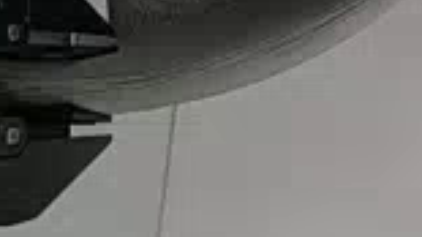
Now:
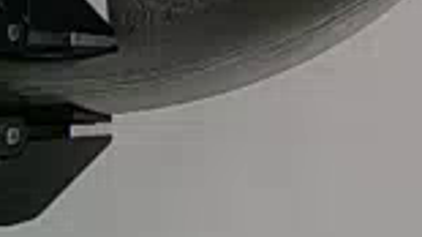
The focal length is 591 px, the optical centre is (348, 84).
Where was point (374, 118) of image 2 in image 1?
out of view
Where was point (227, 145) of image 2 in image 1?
out of view
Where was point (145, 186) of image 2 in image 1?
out of view
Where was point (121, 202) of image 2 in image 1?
out of view
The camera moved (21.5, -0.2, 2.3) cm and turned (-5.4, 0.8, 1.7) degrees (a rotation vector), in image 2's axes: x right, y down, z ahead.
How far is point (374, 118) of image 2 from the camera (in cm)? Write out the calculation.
In image 1: out of view, so can't triangulate
Depth ≈ 40.1 cm
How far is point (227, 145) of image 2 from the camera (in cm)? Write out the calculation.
In image 1: out of view, so can't triangulate
Depth ≈ 39.0 cm
